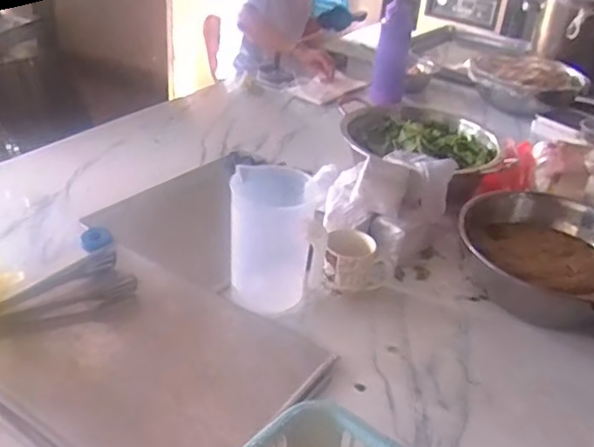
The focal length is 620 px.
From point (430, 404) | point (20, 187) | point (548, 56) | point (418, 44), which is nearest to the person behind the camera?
point (430, 404)

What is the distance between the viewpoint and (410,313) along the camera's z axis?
1.016m

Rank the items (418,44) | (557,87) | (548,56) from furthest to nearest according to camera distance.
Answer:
(418,44) → (548,56) → (557,87)

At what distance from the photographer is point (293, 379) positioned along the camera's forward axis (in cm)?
86.0

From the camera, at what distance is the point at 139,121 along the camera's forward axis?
1.655m

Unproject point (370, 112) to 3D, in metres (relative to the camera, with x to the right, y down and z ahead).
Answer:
(0.176, -0.267, 1.478)

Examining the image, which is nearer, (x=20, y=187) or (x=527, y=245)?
(x=527, y=245)

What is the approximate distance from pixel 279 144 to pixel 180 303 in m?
0.664

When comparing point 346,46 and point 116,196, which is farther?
point 346,46

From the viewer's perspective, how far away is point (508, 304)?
1011 millimetres

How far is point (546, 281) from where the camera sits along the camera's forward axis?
980mm

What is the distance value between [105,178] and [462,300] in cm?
78.3

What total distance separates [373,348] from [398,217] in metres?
0.254

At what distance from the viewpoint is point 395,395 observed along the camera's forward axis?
0.852 meters

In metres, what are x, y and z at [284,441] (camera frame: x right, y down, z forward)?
(-0.013, 0.226, 0.640)

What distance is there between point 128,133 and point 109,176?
0.815 ft

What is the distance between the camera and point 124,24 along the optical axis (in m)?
2.537

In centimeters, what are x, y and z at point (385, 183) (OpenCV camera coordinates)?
(15.2, -6.8, 106.0)

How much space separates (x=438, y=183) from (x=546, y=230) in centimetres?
21.7

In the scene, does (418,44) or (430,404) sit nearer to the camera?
(430,404)

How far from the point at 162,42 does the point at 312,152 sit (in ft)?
4.189

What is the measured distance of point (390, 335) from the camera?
0.967m

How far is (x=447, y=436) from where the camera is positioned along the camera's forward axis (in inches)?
31.00
